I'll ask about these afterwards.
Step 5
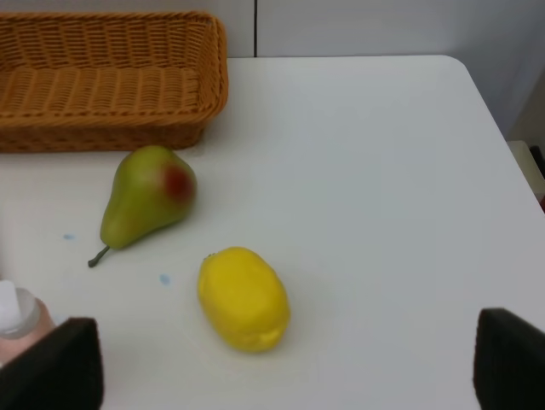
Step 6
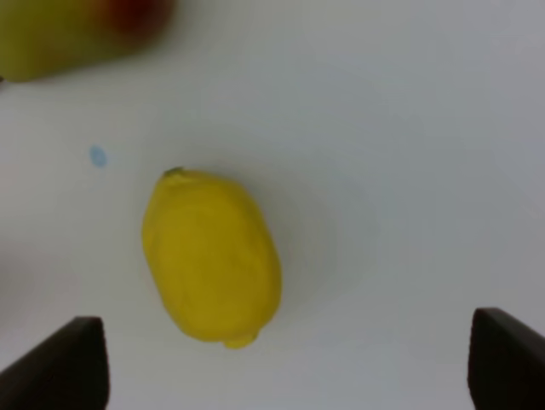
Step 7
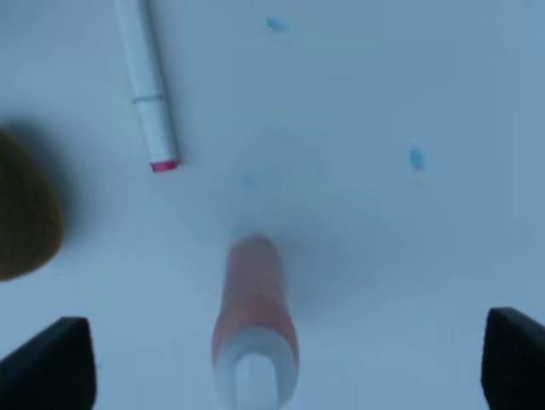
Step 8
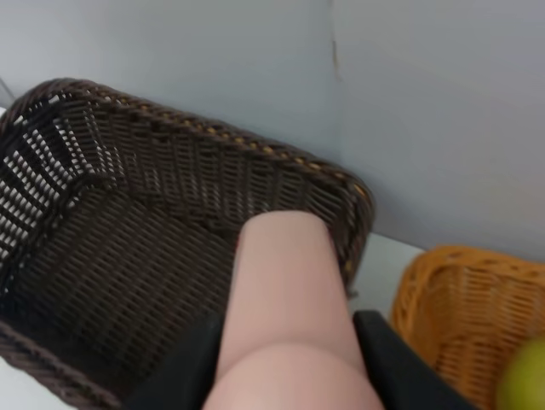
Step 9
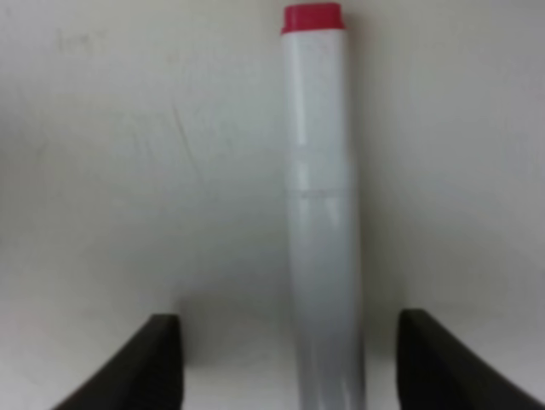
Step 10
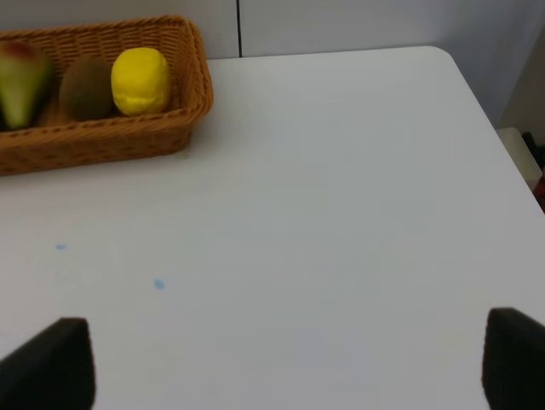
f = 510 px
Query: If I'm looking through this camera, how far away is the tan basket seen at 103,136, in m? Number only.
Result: 0.480
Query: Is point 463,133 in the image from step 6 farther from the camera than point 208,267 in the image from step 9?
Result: Yes.
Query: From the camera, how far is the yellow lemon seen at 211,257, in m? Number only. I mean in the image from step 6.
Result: 0.226
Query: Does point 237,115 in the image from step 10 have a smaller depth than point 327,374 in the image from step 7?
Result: No.
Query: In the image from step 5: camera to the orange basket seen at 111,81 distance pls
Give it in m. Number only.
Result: 0.618
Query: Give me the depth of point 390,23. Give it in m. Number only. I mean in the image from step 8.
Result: 0.244
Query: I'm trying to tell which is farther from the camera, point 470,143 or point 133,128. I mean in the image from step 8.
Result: point 133,128
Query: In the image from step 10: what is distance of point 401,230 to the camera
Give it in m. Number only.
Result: 0.484
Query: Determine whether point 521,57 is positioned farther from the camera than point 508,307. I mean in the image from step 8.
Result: No.
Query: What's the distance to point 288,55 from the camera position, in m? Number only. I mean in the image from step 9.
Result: 0.113
